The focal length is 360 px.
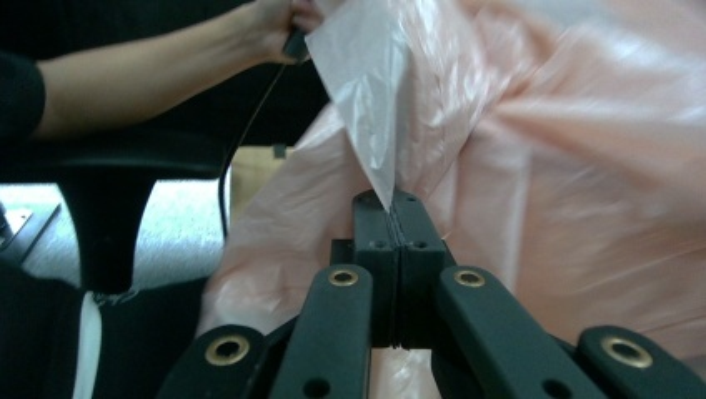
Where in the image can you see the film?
[566, 167]

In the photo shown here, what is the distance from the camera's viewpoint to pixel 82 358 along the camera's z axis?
1.138ft

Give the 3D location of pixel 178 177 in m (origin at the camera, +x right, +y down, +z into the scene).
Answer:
(-0.208, -0.026, 0.434)

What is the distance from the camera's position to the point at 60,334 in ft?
1.171

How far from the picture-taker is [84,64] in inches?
14.99

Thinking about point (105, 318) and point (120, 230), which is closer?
point (105, 318)

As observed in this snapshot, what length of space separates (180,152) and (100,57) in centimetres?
12.5

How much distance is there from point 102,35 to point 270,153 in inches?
27.83

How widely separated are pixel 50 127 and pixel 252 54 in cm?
23.5

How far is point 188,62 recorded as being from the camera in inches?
14.87

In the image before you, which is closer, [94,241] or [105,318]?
[105,318]

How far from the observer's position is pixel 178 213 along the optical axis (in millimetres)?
1399

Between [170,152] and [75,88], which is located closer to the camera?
[75,88]

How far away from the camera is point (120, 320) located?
395mm

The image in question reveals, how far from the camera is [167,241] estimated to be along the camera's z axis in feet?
4.150

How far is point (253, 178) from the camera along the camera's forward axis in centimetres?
52.6

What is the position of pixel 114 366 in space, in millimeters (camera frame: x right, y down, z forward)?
(-234, 165, 353)

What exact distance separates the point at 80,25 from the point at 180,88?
2.654 feet
